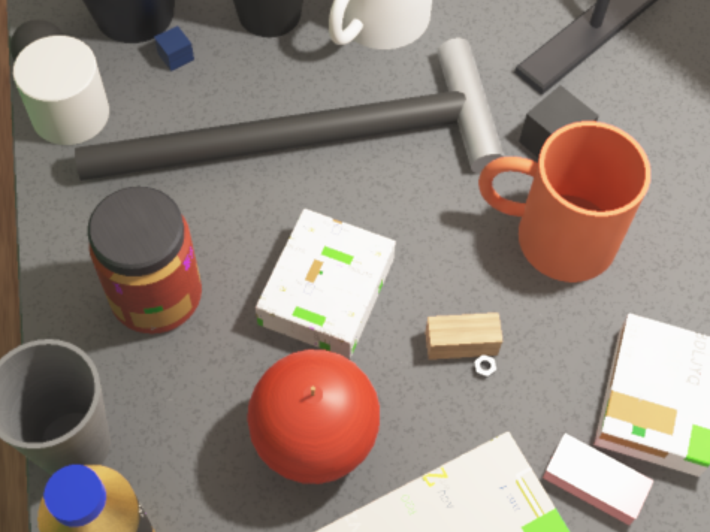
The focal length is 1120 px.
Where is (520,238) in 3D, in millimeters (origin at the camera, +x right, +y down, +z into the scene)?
(121, -20, 819)

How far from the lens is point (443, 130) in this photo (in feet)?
2.853

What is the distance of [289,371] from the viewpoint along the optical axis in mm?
698

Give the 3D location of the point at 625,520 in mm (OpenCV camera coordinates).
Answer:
(175, 165, 728)

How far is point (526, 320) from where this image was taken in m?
0.796

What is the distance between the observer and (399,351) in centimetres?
78.4

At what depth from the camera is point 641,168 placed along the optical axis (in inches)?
29.57

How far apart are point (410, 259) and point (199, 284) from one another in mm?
153

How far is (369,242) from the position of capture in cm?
78.9

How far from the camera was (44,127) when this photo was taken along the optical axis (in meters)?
0.840

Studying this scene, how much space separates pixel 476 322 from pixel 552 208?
94 mm

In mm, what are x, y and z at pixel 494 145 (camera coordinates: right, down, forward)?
(104, -90, 834)

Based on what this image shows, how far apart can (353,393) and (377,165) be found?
0.224m

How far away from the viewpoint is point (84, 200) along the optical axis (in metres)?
0.834

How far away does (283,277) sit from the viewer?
0.776 metres
